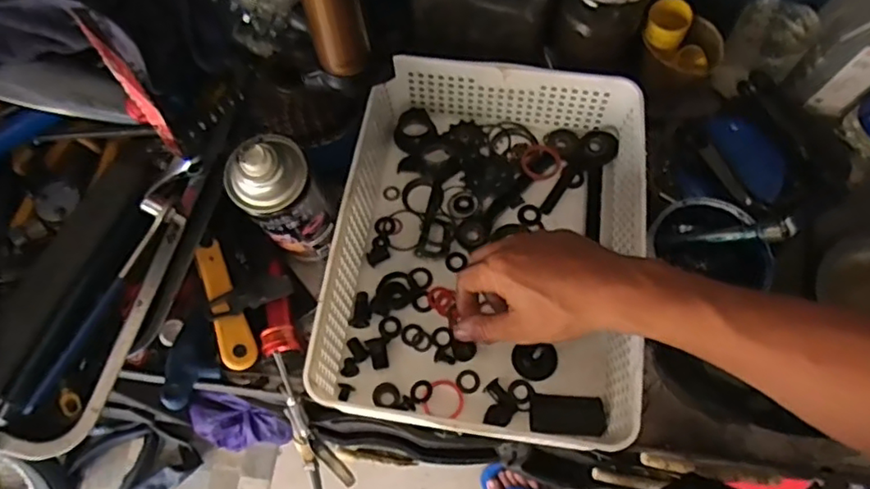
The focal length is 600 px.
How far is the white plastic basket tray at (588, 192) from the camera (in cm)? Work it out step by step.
Endpoints: (473, 61), (473, 435)
Actual size: about 33.1 cm
Size in the image = 435 - 61 = 374 px
Distance = focal length * actual size / size in the image = 600 * 33.1 / 374 = 53.1 cm
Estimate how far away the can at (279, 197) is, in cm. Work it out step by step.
Endpoints: (230, 154), (329, 249)
Actual size: about 11.2 cm
Size in the image = sqrt((329 - 230)^2 + (249 - 154)^2) = 137 px
Distance = focal length * actual size / size in the image = 600 * 11.2 / 137 = 49.1 cm
